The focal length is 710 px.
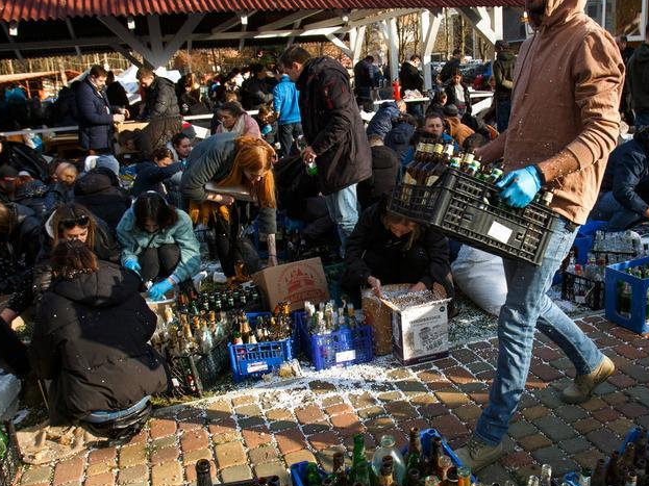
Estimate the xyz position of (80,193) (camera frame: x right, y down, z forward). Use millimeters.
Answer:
(-2268, -446, 6922)

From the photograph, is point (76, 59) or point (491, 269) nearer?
point (491, 269)

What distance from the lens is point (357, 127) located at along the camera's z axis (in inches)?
250

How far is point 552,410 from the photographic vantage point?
423cm

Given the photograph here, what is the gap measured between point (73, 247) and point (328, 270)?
2.80m

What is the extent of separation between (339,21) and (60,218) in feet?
46.9

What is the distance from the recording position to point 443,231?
122 inches

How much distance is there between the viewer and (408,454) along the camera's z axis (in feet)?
10.1

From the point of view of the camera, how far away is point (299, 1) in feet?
44.0

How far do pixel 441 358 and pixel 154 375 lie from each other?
6.63ft

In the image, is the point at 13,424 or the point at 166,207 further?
the point at 166,207

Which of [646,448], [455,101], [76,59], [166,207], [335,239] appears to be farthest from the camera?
[76,59]

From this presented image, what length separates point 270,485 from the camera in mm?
2716

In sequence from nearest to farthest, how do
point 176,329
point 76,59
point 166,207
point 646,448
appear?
1. point 646,448
2. point 176,329
3. point 166,207
4. point 76,59

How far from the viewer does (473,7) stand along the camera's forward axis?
1423 cm

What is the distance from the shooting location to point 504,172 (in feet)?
11.7

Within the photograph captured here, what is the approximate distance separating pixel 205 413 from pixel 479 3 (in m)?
11.6

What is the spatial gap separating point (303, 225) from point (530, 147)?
444cm

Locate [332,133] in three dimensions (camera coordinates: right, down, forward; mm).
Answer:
(86, -936, 6271)

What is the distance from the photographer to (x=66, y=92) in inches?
511

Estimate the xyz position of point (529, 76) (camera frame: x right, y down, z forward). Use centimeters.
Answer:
(100, -80, 343)

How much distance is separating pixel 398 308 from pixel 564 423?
1417mm
